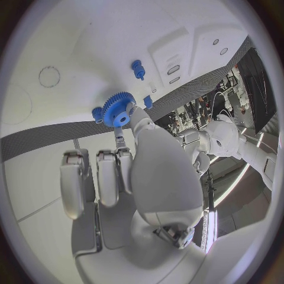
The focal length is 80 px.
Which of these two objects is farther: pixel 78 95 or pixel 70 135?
pixel 70 135

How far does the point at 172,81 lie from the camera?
16.0 cm

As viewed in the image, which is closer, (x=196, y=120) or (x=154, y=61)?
(x=154, y=61)

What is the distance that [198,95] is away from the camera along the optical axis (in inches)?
15.12

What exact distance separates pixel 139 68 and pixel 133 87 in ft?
0.174

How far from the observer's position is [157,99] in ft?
0.849

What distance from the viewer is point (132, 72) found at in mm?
103

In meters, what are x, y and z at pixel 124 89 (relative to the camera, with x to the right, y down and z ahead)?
(-0.027, -0.077, 0.134)

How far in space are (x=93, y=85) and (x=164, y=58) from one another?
4.16 inches

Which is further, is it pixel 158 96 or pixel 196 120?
pixel 196 120

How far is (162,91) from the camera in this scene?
200mm

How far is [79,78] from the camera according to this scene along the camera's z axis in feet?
0.222

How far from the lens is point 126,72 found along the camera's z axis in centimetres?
9.8

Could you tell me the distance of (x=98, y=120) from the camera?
0.145 m

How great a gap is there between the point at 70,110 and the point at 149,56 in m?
0.140

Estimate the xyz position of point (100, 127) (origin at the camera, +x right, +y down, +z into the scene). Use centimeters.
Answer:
(-13.5, -4.1, 26.4)

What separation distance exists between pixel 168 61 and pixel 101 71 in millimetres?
98
